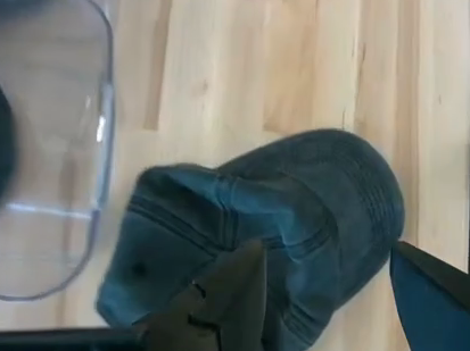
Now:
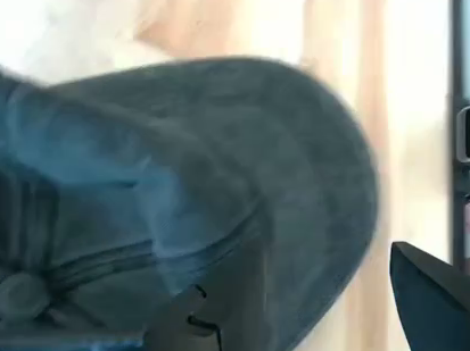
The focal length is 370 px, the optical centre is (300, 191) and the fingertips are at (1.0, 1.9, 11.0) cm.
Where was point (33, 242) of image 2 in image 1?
[228, 237]
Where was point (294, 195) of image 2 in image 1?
[349, 212]
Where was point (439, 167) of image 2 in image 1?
[462, 178]
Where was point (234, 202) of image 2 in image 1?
[316, 219]
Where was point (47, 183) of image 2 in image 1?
[232, 213]
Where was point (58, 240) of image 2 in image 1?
[238, 235]
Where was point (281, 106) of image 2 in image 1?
[341, 160]
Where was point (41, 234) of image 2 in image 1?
[231, 233]
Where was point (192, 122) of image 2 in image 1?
[296, 175]
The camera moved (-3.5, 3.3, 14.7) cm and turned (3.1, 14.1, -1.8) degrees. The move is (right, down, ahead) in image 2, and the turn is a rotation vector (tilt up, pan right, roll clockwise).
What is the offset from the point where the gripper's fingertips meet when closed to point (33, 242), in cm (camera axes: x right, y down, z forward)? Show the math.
Match in image 1: (228, 237)
Lens distortion: small
With the camera's turn undone = (228, 237) rotated by (-3.1, -14.1, 1.8) degrees = (124, 258)
Parallax in x = 124 - 33 = 91 px
Pixels from centre = 124 - 300 = -176 px
Depth = (focal length · move right - pixels from centre · move ahead) / parallax = (370 · (-3.5) - (-176) · 14.7) / 91 = (-1295 - (-2587.2)) / 91 = 1292.2 / 91 = 14.2 cm
Right of the camera ≈ -10.4 cm
Down from the camera ≈ 2.0 cm
Offset = (right, down, depth) - fingertips = (-10.4, 2.0, 14.2) - (1.0, 1.9, 11.0) = (-11.4, 0.1, 3.2) cm
If I closed now, would that point be between the fingertips? no
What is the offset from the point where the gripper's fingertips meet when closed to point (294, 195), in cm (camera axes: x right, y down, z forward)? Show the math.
Match in image 1: (349, 212)
Lens distortion: small
With the camera's turn undone = (349, 212) rotated by (-3.1, -14.1, 1.8) degrees = (256, 232)
Parallax in x = 256 - 294 = -38 px
Pixels from centre = 256 - 300 = -44 px
Depth = (focal length · move right - pixels from centre · move ahead) / parallax = (370 · (-3.5) - (-44) · 14.7) / (-38) = (-1295 - (-646.8)) / (-38) = -648.2 / (-38) = 17.1 cm
Right of the camera = (x - centre x) · depth / focal length = (294 - 300) · 17.1 / 370 = -0.3 cm
Down from the camera = (y - centre y) · depth / focal length = (195 - 191) · 17.1 / 370 = 0.2 cm
Offset = (right, down, depth) - fingertips = (-0.3, 0.2, 17.1) - (1.0, 1.9, 11.0) = (-1.3, -1.7, 6.1) cm
If I closed now, would that point be between the fingertips? no
